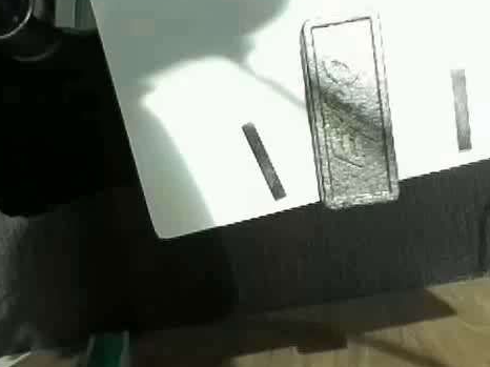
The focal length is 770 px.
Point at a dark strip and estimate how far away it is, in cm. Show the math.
Position in the image: (265, 161)
Opposite edges: (247, 124), (281, 198)
Apparent size = sqrt((281 - 247)^2 + (198 - 124)^2) = 81 px
Physical size: about 5.8 cm
Distance = focal length * physical size / apparent size = 770 * 5.8 / 81 = 55.1 cm
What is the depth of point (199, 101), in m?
0.56
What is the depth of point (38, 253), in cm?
146.2
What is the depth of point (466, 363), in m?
0.81
